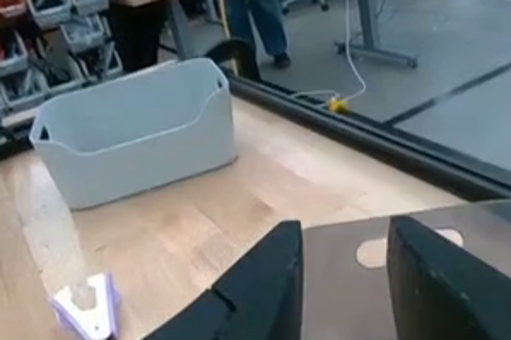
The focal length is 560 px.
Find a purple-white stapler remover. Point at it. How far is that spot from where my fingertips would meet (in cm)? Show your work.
Where the fingertips would meet: pixel (343, 239), depth ≈ 10.9 cm
Purple-white stapler remover: pixel (91, 322), depth ≈ 36.8 cm
Ahead = object depth - fingertip depth = 36.8 - 10.9 = 25.9 cm
Right of the fingertips ≈ -14.3 cm
Down from the fingertips ≈ 9.9 cm
Straight-line distance = √(ahead² + right² + down²) = √(25.9² + (-14.3)² + 9.9²) = 31.2 cm
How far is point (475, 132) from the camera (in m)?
2.290
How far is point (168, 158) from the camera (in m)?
0.539
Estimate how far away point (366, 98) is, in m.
2.818
